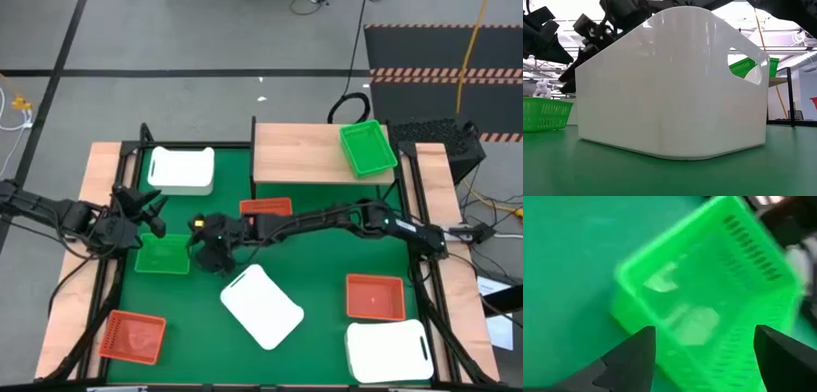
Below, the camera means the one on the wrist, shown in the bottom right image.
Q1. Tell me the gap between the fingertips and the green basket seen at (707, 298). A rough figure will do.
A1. Roughly 12 cm.

